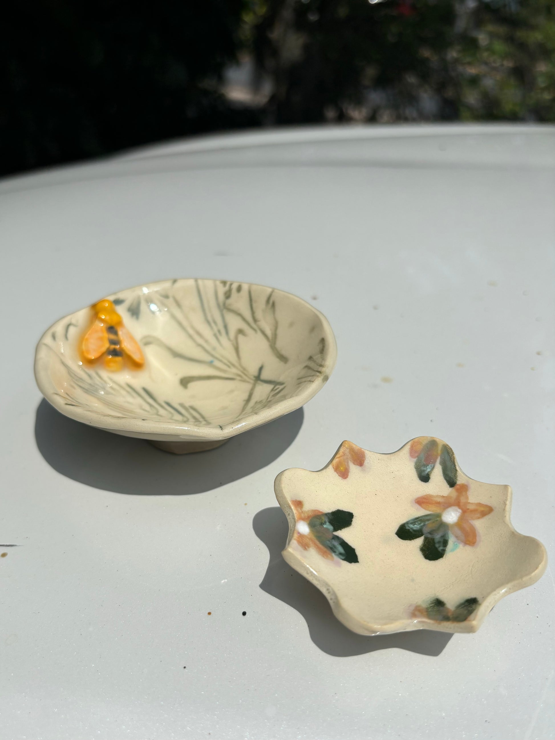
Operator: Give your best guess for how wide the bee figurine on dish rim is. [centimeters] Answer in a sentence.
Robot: The width of the bee figurine on dish rim is 2.5cm.
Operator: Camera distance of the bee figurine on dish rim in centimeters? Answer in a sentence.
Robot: The camera sees the bee figurine on dish rim at a depth of 36.4cm.
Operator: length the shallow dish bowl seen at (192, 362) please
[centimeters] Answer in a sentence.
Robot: The maximum extent of the shallow dish bowl seen at (192, 362) is roughly 11.2cm.
